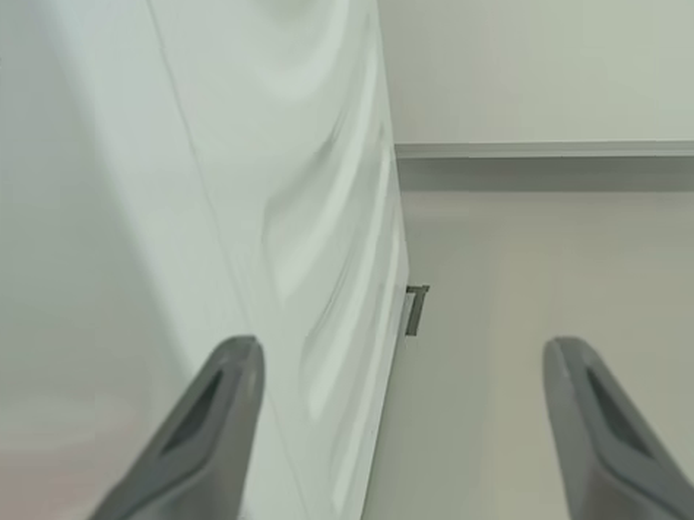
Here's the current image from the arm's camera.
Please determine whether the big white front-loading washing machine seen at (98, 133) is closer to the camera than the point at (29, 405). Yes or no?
Yes
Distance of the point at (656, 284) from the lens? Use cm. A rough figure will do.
~76 cm
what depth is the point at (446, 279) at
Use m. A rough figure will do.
~0.84 m
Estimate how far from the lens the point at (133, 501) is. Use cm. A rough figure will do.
~8 cm
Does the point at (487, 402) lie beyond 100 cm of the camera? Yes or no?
No
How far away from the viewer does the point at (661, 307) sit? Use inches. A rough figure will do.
~29 in
